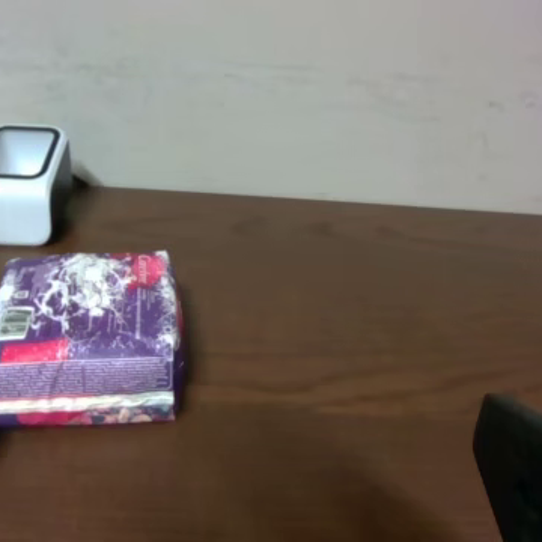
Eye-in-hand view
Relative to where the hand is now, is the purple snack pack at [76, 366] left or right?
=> left
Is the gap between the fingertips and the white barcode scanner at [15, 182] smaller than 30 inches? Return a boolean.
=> True
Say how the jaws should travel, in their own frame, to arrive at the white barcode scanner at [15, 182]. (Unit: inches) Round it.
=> left by 8, down by 2, forward by 15
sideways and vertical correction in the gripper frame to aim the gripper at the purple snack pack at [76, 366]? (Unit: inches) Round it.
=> left by 3, down by 4
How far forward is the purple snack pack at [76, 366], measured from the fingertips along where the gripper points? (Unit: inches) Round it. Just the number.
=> 6
